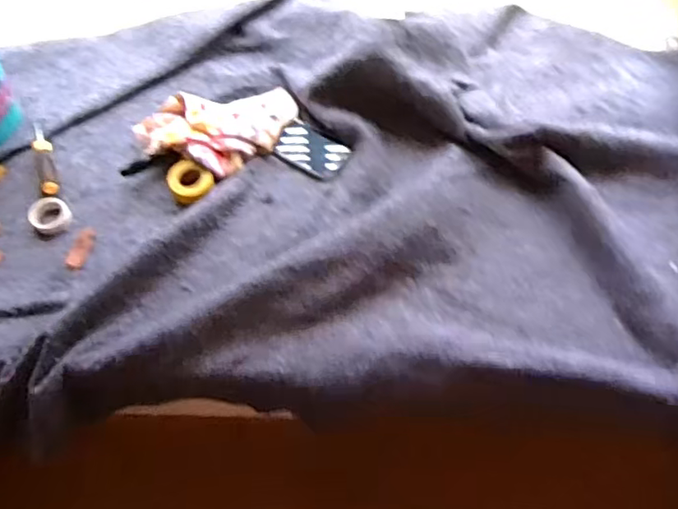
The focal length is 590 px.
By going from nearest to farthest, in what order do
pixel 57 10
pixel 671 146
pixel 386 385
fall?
pixel 386 385 → pixel 671 146 → pixel 57 10

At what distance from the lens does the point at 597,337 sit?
80.8 centimetres

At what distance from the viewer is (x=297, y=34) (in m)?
1.07

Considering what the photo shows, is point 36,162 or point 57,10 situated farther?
point 57,10

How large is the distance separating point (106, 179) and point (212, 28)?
1.119 feet

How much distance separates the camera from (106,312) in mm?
830

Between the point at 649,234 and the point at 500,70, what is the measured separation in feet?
1.22

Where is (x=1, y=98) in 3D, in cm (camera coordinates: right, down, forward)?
(-57.8, -26.7, 98.1)

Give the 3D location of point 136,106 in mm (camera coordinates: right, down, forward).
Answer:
(-370, -269, 1060)

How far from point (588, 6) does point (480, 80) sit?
369 mm

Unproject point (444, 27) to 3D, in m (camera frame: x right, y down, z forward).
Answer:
(0.173, -0.375, 0.996)

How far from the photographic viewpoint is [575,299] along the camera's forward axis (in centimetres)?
84.4

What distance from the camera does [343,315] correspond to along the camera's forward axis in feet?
2.75

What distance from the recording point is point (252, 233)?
2.969ft

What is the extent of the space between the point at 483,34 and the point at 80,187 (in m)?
0.74

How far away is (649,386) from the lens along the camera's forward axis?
0.78 meters

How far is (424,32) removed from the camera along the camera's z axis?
96.7 cm

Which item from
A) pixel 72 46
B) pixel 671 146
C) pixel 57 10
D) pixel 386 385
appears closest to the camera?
pixel 386 385

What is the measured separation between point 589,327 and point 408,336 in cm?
24.3

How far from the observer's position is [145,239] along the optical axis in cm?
88.7

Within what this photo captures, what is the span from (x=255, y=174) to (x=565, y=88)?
0.55 meters

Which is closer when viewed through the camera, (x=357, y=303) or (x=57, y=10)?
(x=357, y=303)

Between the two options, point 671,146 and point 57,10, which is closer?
point 671,146
